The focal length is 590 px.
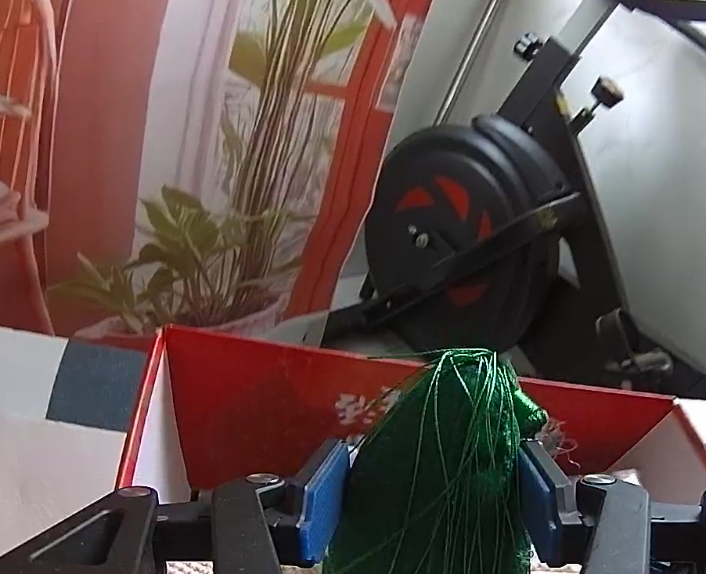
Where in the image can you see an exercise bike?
(518, 226)

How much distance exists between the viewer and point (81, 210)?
0.653 m

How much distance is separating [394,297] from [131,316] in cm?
63.5

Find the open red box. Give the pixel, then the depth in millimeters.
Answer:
[254, 405], 295 millimeters

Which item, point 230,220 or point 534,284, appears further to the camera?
point 534,284

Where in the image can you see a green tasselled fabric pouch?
(441, 461)

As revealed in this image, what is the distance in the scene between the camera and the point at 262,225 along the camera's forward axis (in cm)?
83.6

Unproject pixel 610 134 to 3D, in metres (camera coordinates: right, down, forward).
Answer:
(0.547, -0.338, 1.149)

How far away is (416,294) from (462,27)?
2.106 feet

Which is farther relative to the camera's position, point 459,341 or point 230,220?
point 459,341

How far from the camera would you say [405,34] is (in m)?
0.787

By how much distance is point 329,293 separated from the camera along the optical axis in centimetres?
103.3

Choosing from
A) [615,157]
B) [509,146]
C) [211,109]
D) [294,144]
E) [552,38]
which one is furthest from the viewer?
[615,157]

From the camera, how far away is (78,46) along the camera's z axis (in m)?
0.534

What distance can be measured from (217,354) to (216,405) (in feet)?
0.107

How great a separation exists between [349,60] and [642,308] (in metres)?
0.812

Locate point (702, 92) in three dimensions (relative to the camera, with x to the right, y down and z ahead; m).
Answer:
(0.677, -0.399, 0.966)

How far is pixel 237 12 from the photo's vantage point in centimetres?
61.9

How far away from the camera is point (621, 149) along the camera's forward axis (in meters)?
1.137

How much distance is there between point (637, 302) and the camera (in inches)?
45.25
